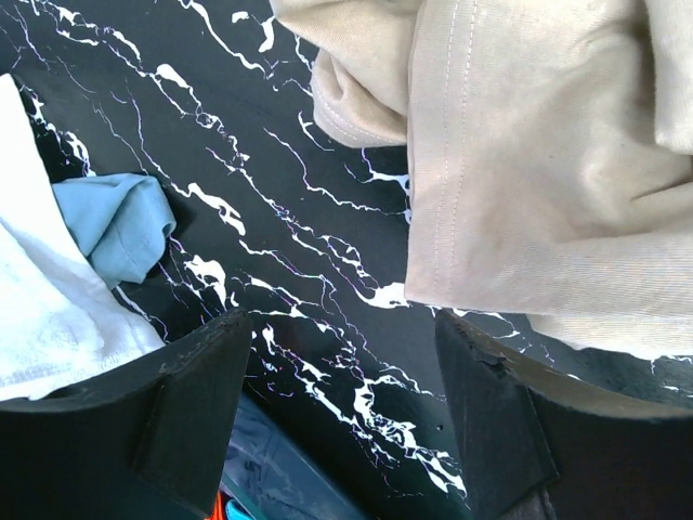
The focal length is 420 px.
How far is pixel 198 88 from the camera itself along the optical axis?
0.25m

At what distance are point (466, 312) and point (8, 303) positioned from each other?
0.933 feet

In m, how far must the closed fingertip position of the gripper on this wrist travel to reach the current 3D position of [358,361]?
0.12

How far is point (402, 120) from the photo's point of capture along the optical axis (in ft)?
0.59

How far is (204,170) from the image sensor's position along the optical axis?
27.0 centimetres

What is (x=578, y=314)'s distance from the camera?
129 millimetres

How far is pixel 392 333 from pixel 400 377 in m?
0.03

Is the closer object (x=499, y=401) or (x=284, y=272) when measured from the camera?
(x=499, y=401)

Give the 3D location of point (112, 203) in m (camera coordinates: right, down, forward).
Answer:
(-0.168, -0.043, 0.298)

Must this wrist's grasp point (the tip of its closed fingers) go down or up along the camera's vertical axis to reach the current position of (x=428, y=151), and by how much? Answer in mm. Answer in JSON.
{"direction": "up", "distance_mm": 62}

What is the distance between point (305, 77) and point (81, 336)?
199 millimetres

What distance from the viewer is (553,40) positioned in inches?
4.99

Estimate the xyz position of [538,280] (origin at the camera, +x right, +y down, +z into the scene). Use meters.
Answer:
(0.063, 0.005, 0.139)

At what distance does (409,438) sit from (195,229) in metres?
0.20

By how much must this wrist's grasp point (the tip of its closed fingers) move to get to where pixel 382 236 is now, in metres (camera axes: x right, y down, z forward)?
(0.020, -0.034, 0.075)

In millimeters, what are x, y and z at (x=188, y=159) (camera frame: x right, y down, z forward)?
(-103, -68, 273)

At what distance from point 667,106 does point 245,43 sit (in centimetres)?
19.6

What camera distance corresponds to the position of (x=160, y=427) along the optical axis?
7.9 centimetres

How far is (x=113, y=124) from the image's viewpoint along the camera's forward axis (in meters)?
0.30

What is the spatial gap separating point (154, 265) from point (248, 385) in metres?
0.12

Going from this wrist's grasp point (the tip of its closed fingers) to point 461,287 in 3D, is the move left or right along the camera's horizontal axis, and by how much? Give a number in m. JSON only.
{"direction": "right", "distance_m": 0.045}

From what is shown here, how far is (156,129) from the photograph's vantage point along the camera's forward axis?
27.9 centimetres

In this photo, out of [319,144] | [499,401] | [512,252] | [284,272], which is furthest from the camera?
[284,272]

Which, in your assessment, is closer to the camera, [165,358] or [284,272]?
[165,358]

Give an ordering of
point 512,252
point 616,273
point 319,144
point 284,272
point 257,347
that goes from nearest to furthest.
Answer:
point 616,273
point 512,252
point 319,144
point 284,272
point 257,347

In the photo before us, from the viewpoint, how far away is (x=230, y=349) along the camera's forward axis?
12.4 cm

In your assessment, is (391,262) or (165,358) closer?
(165,358)
